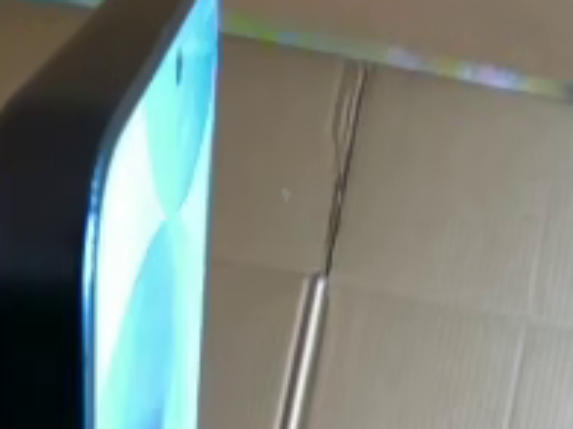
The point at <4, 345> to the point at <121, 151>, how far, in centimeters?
1.4 centimeters.
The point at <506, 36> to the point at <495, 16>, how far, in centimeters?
4.6 centimeters.
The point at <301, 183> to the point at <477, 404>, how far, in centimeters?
26.1 centimeters.
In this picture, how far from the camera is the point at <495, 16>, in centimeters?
79.8 centimeters.
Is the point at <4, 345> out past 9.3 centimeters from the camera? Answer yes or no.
No.
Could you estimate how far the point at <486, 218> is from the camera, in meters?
0.972 meters.
